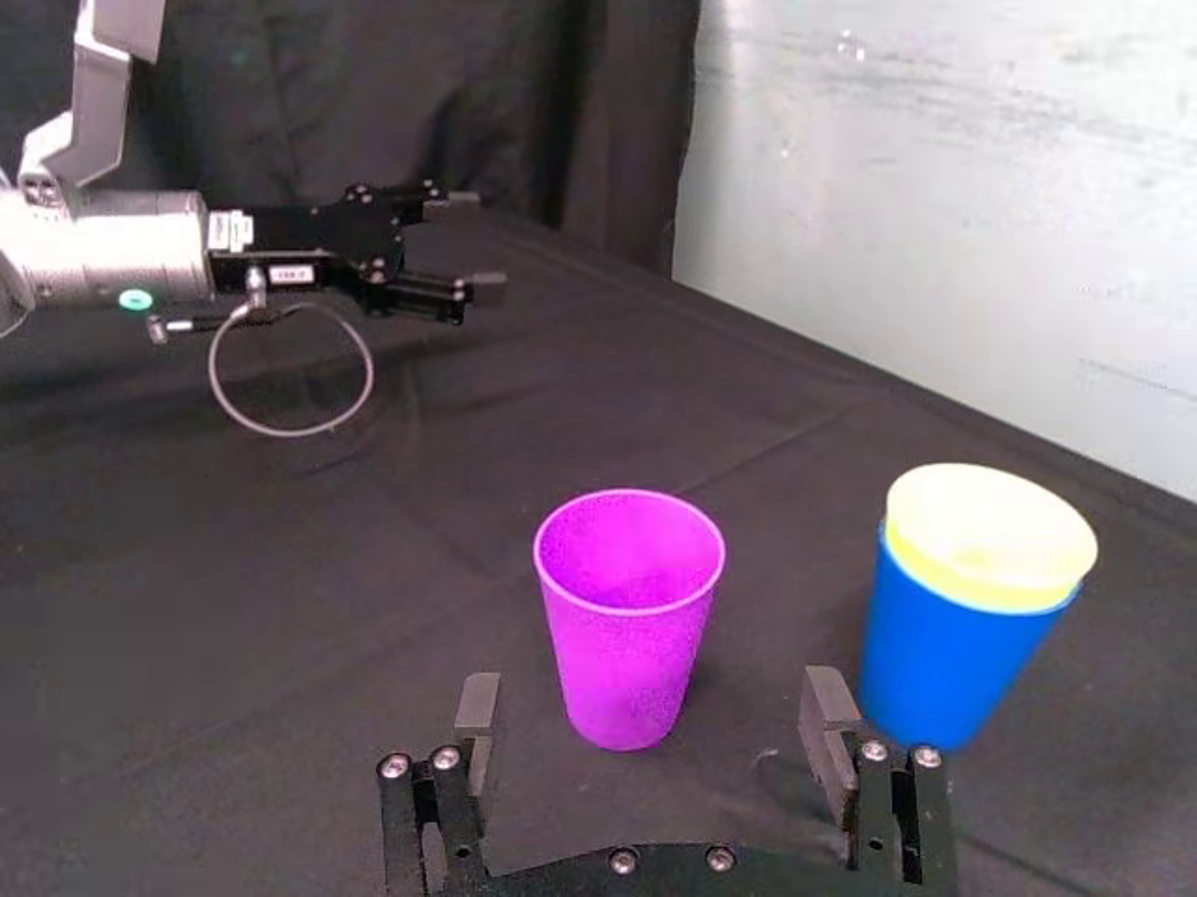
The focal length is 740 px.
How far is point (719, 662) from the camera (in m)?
0.312
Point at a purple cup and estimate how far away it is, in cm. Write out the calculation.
Pixel: (629, 559)
Endpoints: (576, 727), (648, 491)
Apparent span = sqrt((648 - 576)^2 + (727 - 491)^2) = 247 px
Actual span: about 9.3 cm
Depth = focal length * actual span / apparent span = 740 * 9.3 / 247 = 27.9 cm
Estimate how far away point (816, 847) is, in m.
0.244
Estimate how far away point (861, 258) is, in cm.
82.4
